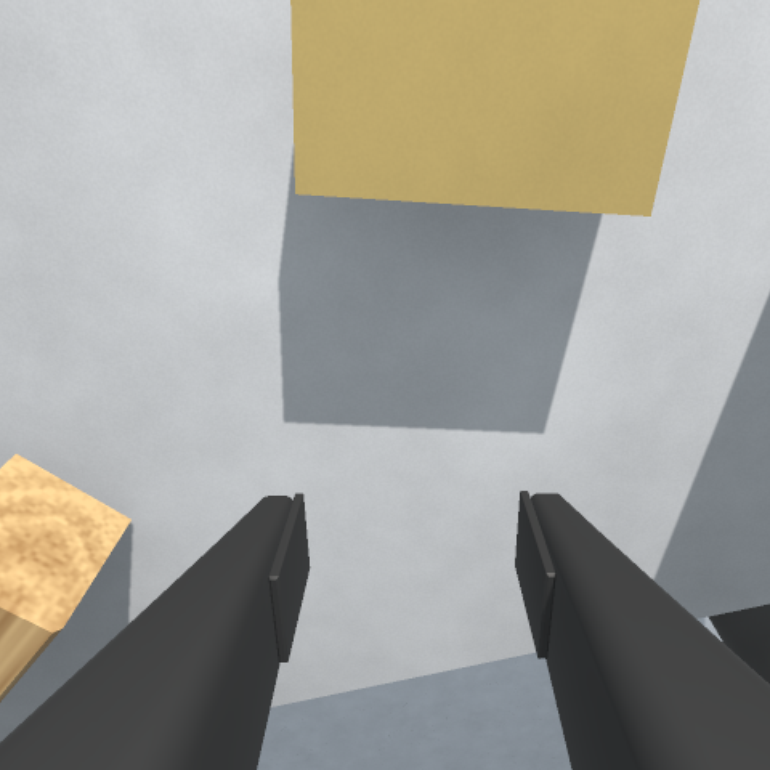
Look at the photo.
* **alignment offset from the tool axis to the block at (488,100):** Right 1.5 cm, up 6.5 cm
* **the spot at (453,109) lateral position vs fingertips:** Right 0.8 cm
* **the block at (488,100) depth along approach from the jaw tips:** 4.5 cm
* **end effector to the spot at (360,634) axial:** 8.5 cm
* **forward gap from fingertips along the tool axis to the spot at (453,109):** 4.5 cm
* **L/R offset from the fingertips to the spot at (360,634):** Left 1.9 cm
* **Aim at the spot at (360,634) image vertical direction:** Down
